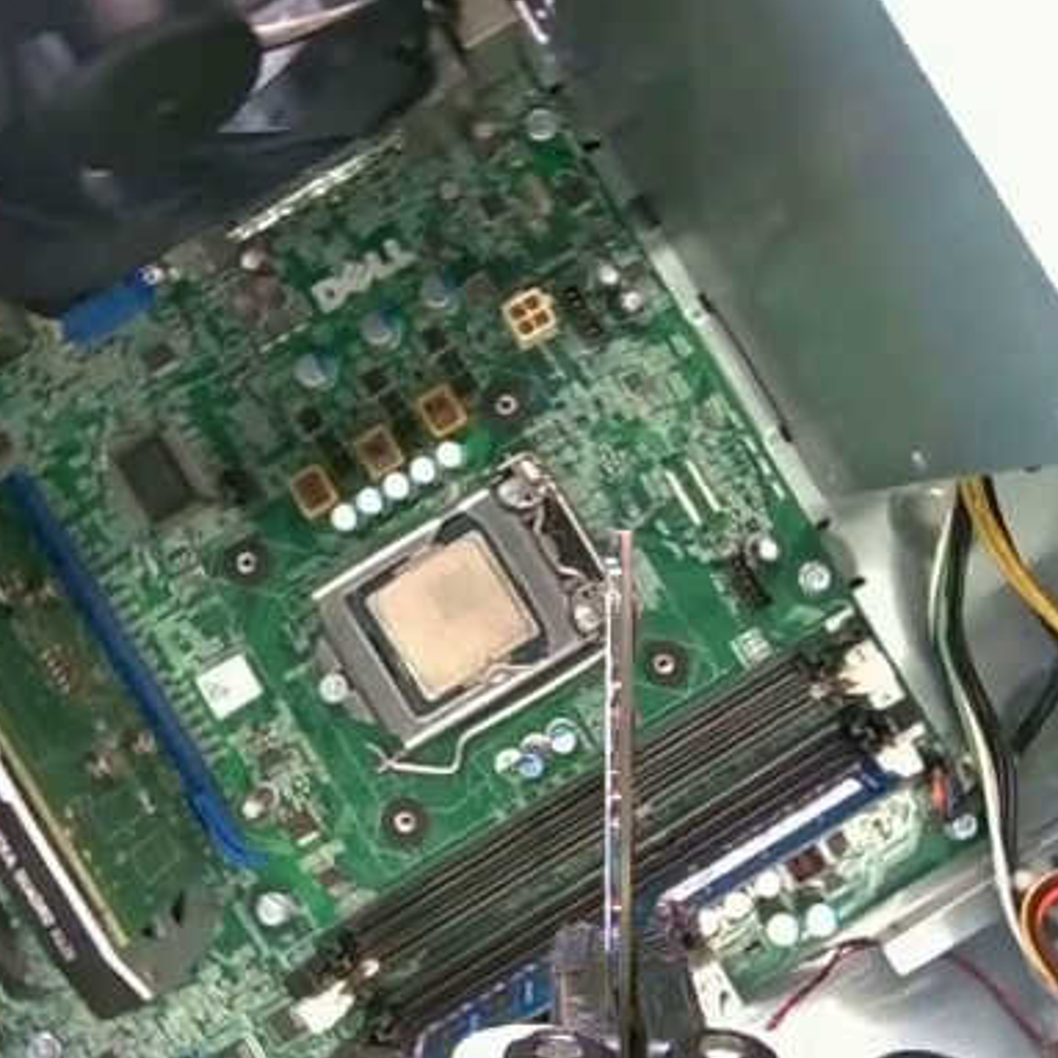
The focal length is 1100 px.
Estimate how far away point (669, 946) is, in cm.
14.1
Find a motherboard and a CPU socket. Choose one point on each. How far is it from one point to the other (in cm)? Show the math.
Motherboard: at (164, 614), depth ≈ 27.1 cm
CPU socket: at (479, 600), depth ≈ 26.6 cm
Difference in the image plane ≈ 7.8 cm
Depth difference = 27.1 - 26.6 = 0.5 cm
Straight-line distance = √(difference in the image plane² + depth difference²) = √(7.8² + 0.5²) = 7.8 cm
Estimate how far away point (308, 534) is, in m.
0.272
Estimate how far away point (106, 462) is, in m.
0.270
